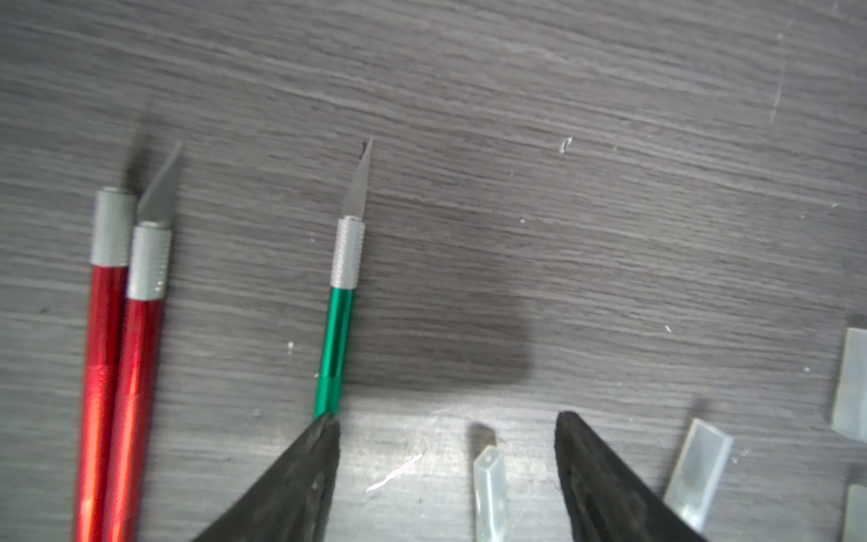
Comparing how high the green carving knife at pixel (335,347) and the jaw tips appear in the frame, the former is higher.
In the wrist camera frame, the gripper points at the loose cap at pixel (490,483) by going down.
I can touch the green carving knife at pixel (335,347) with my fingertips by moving 34 mm left, 22 mm up and 12 mm forward.
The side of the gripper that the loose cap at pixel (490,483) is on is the right.
